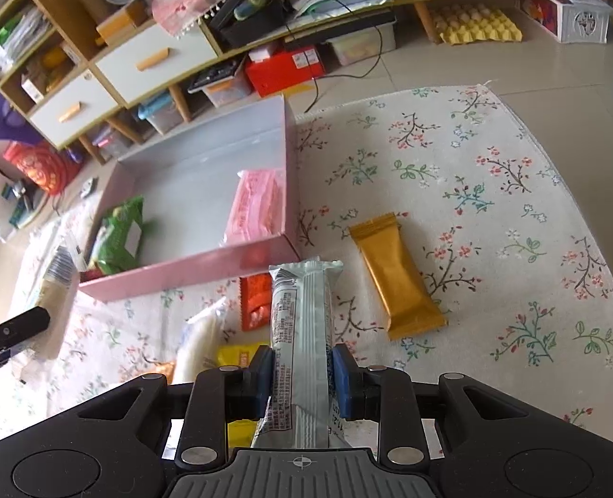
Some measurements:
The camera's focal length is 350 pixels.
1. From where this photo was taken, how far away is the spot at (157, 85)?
97.2 centimetres
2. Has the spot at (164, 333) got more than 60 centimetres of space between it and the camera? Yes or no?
no
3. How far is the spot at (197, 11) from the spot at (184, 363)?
94.3 centimetres
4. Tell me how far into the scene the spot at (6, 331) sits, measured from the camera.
15.9 centimetres
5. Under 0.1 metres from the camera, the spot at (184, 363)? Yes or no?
no
